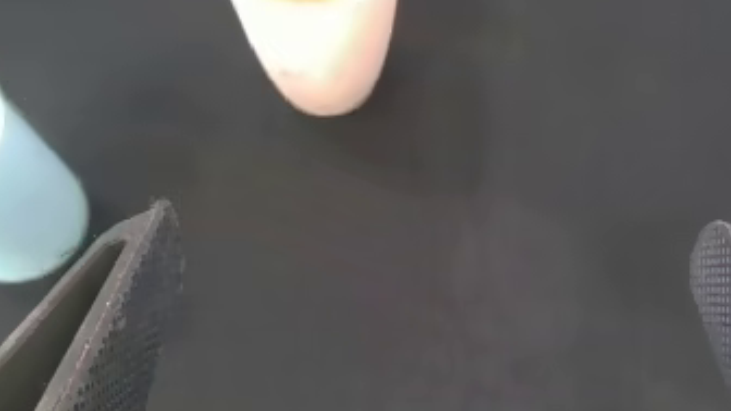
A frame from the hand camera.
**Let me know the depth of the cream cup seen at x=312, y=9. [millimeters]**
288

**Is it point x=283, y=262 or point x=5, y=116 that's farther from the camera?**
point x=283, y=262

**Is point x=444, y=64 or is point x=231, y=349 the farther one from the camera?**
point x=444, y=64

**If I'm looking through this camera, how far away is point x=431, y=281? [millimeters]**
343

